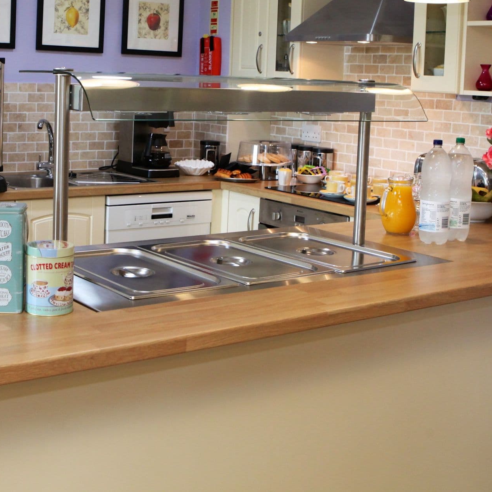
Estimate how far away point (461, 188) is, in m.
2.938
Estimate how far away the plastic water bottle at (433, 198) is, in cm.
286.9
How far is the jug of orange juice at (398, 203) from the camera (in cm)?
302.5
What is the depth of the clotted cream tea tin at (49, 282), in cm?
184.2
